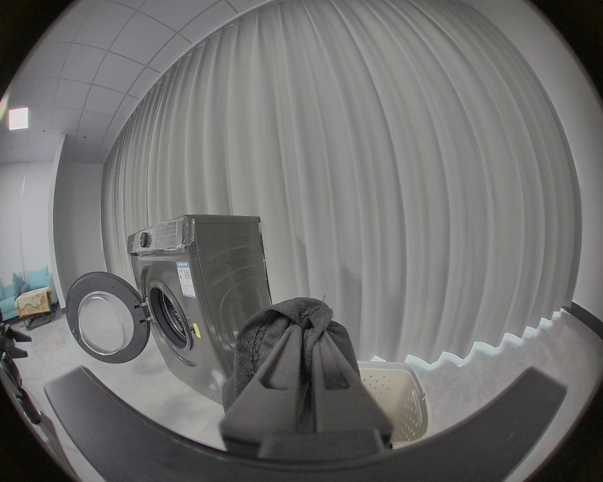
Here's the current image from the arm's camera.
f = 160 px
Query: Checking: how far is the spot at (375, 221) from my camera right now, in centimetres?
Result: about 62.9 centimetres
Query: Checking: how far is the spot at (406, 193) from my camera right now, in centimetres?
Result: about 55.4 centimetres
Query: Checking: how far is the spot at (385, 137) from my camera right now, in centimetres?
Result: about 55.6 centimetres
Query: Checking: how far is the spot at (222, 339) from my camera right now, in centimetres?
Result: about 45.9 centimetres
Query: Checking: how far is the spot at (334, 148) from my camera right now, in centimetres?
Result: about 65.0 centimetres
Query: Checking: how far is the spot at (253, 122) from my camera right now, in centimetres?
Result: about 71.9 centimetres
